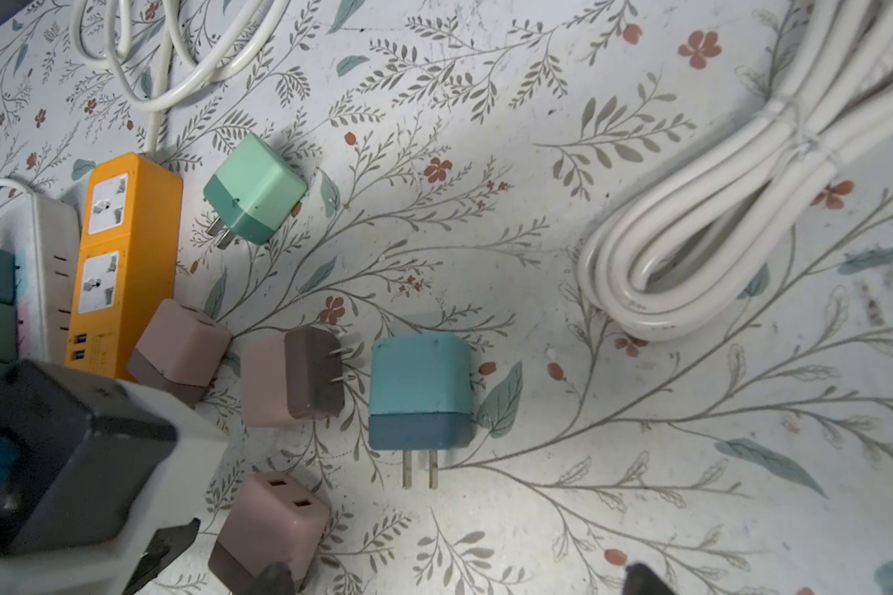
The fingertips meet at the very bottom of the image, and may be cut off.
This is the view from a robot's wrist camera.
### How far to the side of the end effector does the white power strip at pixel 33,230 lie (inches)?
left 12.1 in

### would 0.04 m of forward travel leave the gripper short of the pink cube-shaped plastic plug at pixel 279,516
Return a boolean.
true

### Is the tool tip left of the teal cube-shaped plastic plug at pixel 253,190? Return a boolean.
false

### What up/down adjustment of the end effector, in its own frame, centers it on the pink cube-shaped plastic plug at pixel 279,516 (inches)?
down 2.7 in

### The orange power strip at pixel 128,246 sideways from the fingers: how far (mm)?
left 206 mm

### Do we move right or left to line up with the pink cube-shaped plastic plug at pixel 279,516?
left

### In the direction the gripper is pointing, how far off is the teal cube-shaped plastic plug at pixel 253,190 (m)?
0.188 m

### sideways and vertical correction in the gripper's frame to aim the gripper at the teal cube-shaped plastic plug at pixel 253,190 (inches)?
left 4.6 in / up 1.9 in

